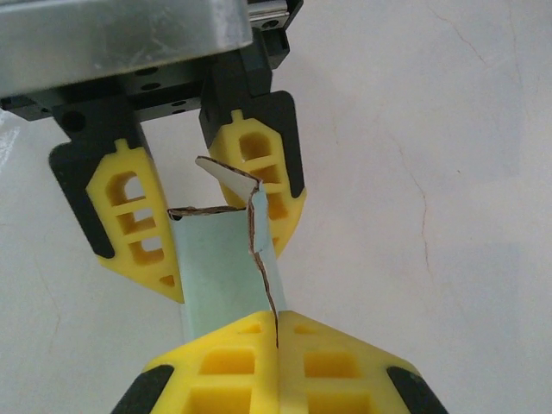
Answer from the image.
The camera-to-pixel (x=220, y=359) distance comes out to 7.2 cm.
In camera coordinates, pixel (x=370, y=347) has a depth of 7.2 cm.
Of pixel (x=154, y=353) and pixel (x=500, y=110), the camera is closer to pixel (x=154, y=353).
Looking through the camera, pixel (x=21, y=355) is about 18.8 cm away.
